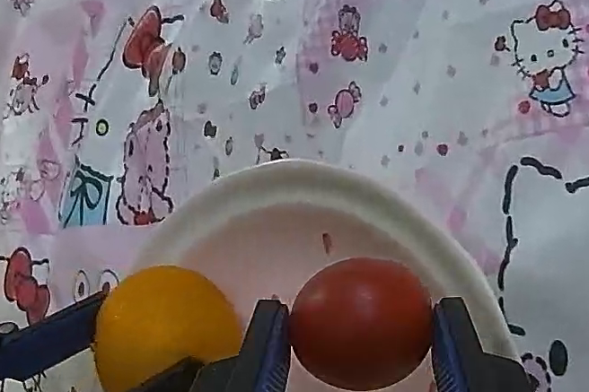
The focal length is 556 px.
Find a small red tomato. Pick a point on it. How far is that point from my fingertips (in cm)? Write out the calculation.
Where the fingertips would meet: at (365, 329), depth ≈ 12.9 cm
Small red tomato: at (360, 321), depth ≈ 11.4 cm
Ahead = object depth - fingertip depth = 11.4 - 12.9 = -1.5 cm
Right of the fingertips ≈ -0.1 cm
Down from the fingertips ≈ -0.6 cm
Distance = √(ahead² + right² + down²) = √((-1.5)² + (-0.1)² + (-0.6)²) = 1.6 cm
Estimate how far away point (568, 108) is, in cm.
15.7
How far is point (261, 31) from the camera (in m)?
0.232
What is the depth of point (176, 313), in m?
0.173
